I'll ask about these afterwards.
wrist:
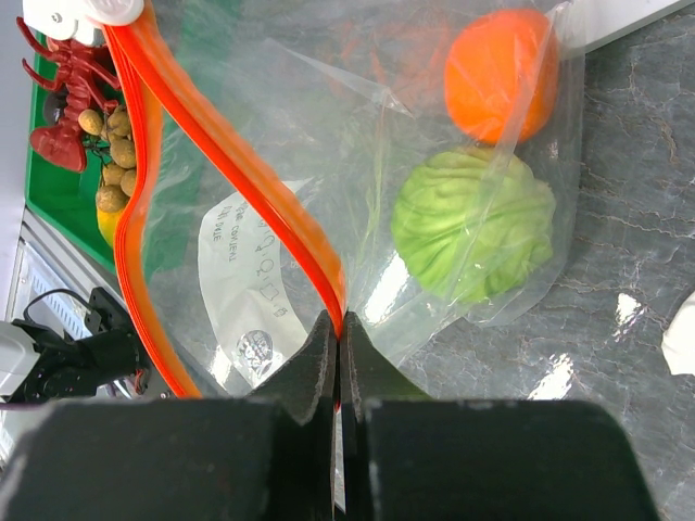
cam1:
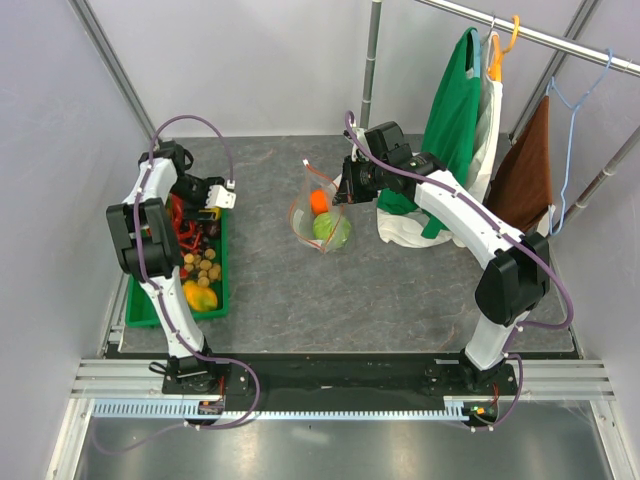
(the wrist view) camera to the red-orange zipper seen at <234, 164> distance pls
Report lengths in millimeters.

123

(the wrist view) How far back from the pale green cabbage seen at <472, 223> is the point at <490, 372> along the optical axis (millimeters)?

94

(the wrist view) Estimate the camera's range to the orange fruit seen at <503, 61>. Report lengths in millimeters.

223

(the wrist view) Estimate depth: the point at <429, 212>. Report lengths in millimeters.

246

